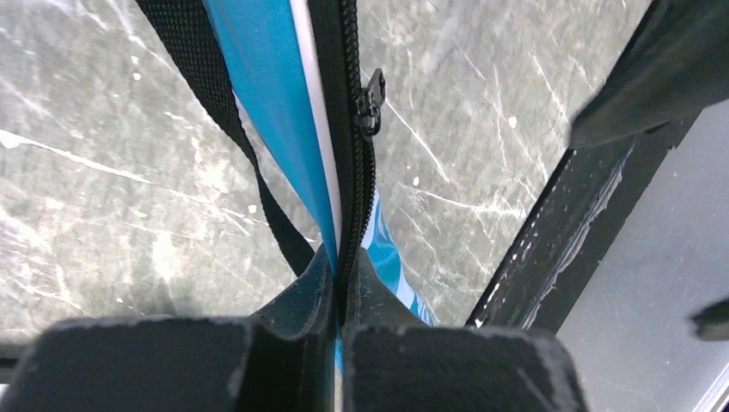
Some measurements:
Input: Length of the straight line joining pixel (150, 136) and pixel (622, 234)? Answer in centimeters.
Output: 48.5 cm
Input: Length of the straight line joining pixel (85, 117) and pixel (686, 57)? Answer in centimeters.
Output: 31.6 cm
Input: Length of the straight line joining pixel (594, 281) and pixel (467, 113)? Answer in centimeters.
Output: 27.1 cm
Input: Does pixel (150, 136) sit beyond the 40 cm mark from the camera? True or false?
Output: false
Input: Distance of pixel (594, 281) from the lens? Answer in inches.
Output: 17.1 in
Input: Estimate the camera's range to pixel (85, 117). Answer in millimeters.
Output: 250 mm
